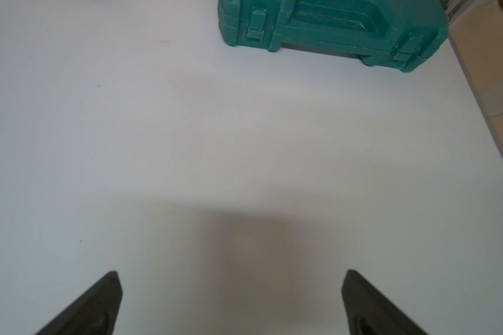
1. Approach-axis distance from fingertips to the green tool case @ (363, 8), please. Say it as you would aloud.
Twenty-two centimetres.
2. Which side of the fingers is the green tool case on, and how far over? Say it as you would aloud.
Right: fourteen centimetres.
